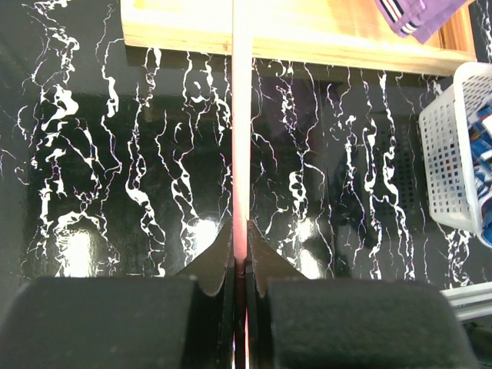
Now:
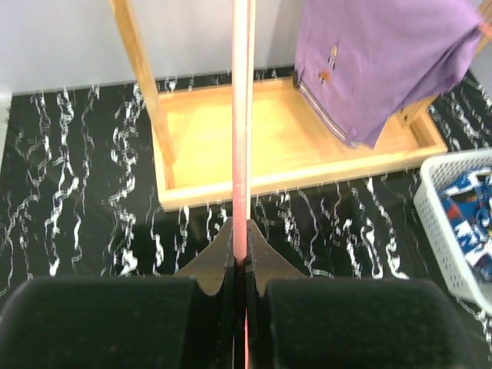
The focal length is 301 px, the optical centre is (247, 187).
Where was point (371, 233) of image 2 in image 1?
[373, 135]
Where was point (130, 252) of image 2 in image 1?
[67, 93]
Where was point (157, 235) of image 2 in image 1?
[111, 78]
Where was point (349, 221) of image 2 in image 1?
[353, 117]
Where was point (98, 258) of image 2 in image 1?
[15, 88]
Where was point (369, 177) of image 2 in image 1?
[383, 72]
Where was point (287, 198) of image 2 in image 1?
[289, 71]
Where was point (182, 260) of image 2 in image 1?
[144, 118]
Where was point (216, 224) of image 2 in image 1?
[196, 81]
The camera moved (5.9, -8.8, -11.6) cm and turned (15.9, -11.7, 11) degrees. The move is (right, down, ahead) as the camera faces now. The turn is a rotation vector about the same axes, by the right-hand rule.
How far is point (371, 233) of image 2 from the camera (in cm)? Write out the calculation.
Same point in image 1: (373, 135)
Lens distortion: small
Corrected for the turn = (373, 135) rotated by (-15.9, 11.7, -11) degrees = (444, 186)
Shift in x = 444 - 371 = 73 px
Pixels from centre = 444 - 247 = 197 px
Depth = (focal length · move right - pixels from centre · move ahead) / shift = (301 · 5.9 - 197 · (-11.6)) / 73 = (1775.9 - (-2285.2)) / 73 = 4061.1 / 73 = 55.6 cm
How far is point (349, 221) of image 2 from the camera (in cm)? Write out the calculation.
Same point in image 1: (353, 117)
Lens distortion: small
Corrected for the turn = (353, 117) rotated by (-15.9, 11.7, -11) degrees = (414, 173)
Shift in x = 414 - 349 = 65 px
Pixels from centre = 414 - 247 = 167 px
Depth = (focal length · move right - pixels from centre · move ahead) / shift = (301 · 5.9 - 167 · (-11.6)) / 65 = (1775.9 - (-1937.2)) / 65 = 3713.1 / 65 = 57.1 cm
